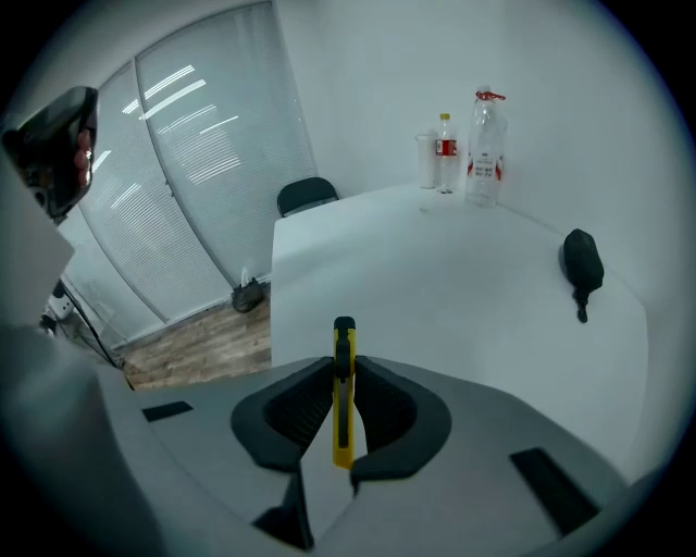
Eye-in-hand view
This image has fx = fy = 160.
Q1. Quick one: how much further out is the point at (268, 318) than the point at (479, 283), in centimeters? Digits only.
A1. 111.8

Q2. How distant is the point at (288, 149) from the point at (405, 189), in centimeters? Digits only.
A2. 102.6

Q3. Is the point at (372, 317) nearer the camera than the point at (312, 168), or is it the reverse?
A3. point at (372, 317)

Q4. How far off is the point at (288, 149) from whoever took this picture, in centimeters? Digits only.
A4. 100.9

